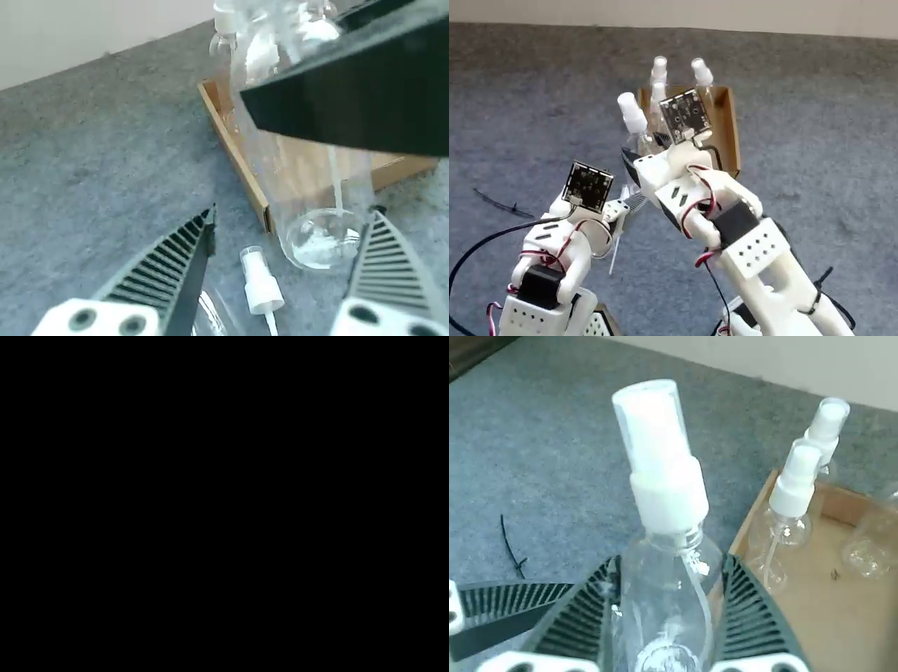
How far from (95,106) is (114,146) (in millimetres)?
74

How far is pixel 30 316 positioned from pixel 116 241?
7.8 centimetres

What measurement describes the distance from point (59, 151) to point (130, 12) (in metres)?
0.20

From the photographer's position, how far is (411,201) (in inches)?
9.33

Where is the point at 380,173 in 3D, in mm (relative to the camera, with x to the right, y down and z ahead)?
(110, 5, 223)

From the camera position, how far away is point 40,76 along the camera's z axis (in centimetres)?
41.7

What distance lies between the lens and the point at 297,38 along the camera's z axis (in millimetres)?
93

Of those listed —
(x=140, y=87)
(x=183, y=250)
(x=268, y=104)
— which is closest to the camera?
(x=268, y=104)

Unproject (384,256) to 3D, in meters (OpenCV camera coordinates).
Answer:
(0.045, 0.025, 0.090)

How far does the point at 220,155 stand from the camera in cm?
29.2

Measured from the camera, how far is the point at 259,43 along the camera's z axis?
9.6 cm

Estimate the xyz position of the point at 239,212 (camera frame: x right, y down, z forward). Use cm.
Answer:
(1.2, 3.7, 25.4)

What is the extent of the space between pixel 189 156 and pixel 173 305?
0.721ft

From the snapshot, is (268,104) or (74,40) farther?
(74,40)

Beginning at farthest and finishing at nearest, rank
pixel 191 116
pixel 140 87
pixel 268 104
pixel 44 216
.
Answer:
pixel 140 87, pixel 191 116, pixel 44 216, pixel 268 104

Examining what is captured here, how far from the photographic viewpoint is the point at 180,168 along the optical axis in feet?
0.95

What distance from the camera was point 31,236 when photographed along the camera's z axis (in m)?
0.27

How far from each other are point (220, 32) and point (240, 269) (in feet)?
0.56

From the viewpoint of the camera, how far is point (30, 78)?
41.5 cm

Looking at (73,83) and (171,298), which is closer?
(171,298)

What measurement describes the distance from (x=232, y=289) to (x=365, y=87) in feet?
0.63

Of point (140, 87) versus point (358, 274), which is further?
point (140, 87)

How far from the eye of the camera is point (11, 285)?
0.812ft
